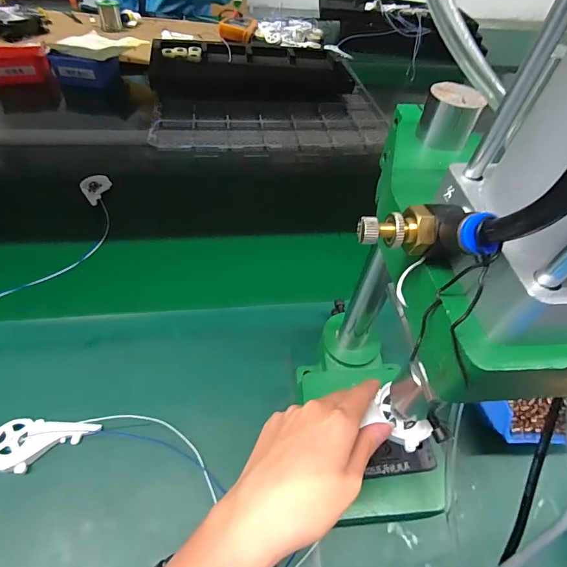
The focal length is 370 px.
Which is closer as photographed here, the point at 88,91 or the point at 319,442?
the point at 319,442

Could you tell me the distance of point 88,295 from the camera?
1.738 ft

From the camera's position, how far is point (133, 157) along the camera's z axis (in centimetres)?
68.2

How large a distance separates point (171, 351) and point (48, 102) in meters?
0.802

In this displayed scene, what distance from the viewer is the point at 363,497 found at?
0.341 meters

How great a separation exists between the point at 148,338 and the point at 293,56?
2.769 feet

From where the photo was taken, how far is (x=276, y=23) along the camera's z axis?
109.2cm

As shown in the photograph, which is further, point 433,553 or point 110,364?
point 110,364

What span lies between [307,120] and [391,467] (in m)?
0.677

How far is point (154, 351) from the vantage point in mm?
447

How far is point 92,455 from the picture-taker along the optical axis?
0.373 m

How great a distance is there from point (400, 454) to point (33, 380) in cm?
39.1

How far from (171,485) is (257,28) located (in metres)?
1.228

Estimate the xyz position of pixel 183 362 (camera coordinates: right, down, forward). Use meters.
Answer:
(-0.119, 0.091, 0.445)

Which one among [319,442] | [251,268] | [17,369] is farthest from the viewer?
[251,268]

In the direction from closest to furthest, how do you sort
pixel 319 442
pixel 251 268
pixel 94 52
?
pixel 319 442, pixel 251 268, pixel 94 52

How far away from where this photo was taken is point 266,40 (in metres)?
1.059

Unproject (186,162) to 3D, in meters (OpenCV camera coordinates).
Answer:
(-0.186, -0.232, 0.679)

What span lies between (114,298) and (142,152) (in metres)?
0.302

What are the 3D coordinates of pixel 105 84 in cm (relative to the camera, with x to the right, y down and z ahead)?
(-41.9, -46.9, 82.0)

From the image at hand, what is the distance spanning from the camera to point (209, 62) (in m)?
0.883

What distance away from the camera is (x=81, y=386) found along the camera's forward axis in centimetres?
43.2

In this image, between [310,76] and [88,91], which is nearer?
[88,91]
